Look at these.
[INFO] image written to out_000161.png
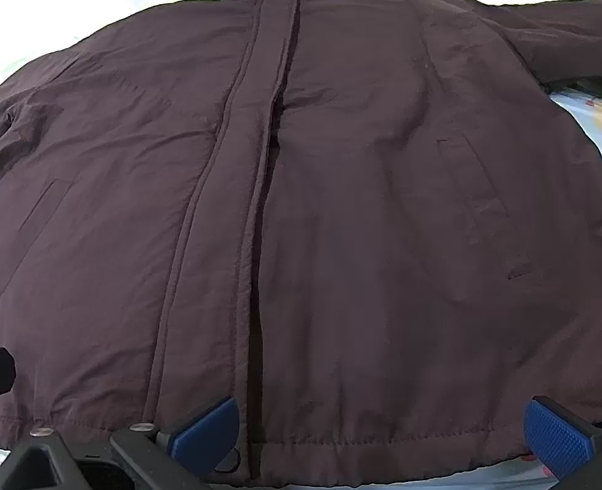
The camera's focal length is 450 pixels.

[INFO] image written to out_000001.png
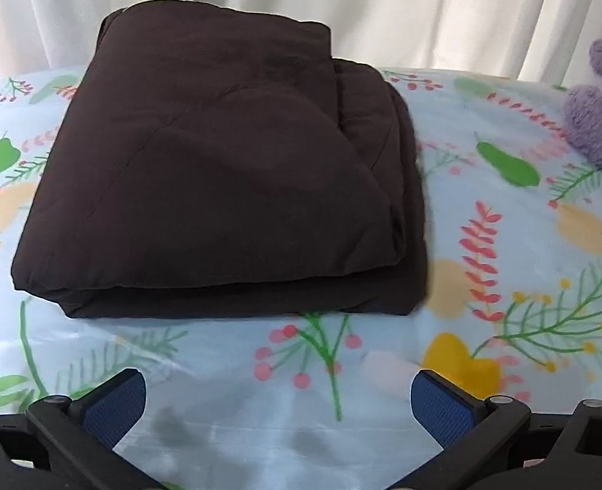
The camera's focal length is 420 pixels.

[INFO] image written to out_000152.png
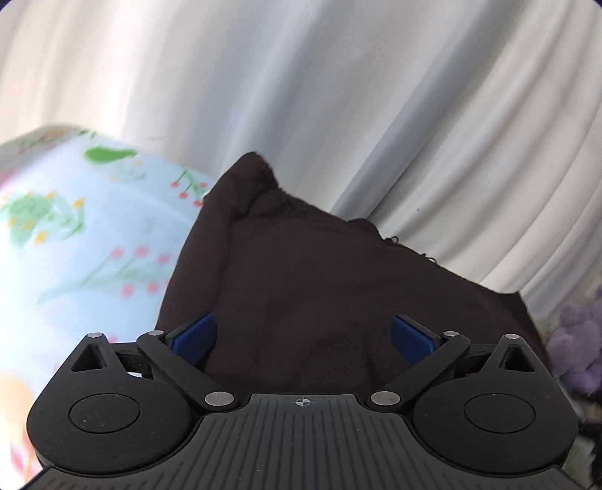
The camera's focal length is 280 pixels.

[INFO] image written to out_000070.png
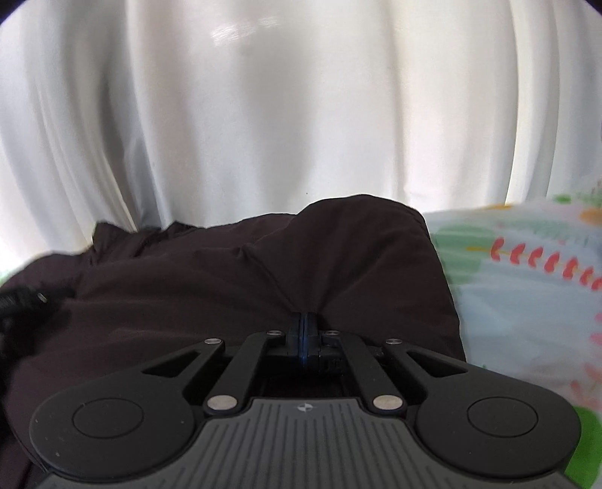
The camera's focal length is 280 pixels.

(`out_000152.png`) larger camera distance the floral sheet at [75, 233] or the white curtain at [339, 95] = the white curtain
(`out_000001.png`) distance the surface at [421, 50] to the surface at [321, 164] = 57 cm
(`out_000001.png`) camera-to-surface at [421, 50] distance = 70 cm
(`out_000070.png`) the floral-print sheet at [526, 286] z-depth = 13 cm
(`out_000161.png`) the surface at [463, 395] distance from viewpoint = 18 cm
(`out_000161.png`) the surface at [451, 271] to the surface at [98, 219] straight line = 21 cm
